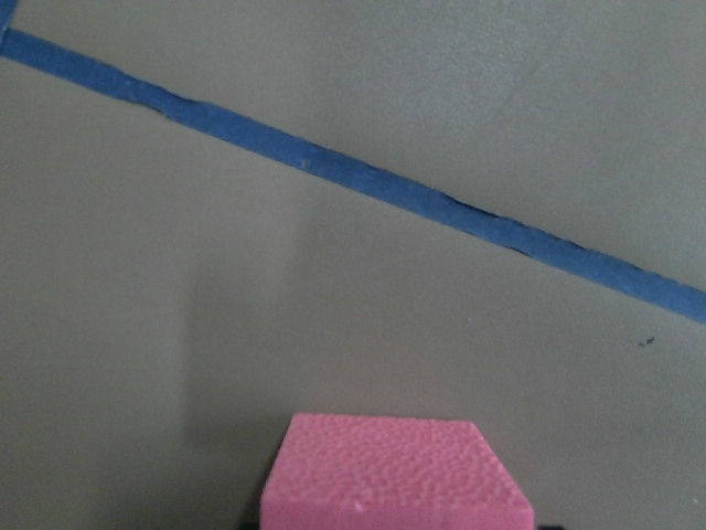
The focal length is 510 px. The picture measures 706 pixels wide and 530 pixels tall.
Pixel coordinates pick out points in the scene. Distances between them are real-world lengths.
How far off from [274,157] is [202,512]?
0.410ft

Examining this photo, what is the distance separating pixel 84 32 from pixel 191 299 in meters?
0.098

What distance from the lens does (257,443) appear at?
0.176 meters

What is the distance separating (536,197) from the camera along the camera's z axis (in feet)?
0.574

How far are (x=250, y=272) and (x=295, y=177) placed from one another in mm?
36

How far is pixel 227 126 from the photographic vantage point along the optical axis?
6.84 inches

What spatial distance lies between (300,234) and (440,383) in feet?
0.231

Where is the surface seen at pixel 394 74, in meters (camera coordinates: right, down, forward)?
(0.014, -0.064, 0.174)

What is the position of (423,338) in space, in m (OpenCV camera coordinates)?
(0.024, 0.026, 0.176)

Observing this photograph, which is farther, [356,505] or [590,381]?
[590,381]

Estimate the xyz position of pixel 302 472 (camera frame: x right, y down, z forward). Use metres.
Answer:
(-0.013, 0.054, 0.131)

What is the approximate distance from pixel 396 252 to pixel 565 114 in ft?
0.245

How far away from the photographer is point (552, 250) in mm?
175

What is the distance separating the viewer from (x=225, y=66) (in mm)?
173

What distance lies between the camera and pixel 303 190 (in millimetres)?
174

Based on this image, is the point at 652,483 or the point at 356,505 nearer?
the point at 356,505

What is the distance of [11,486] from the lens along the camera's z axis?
0.176 m

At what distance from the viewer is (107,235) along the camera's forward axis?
6.86 inches

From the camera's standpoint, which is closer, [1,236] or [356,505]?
[356,505]

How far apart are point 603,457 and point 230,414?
130mm

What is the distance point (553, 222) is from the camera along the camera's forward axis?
17.5 centimetres
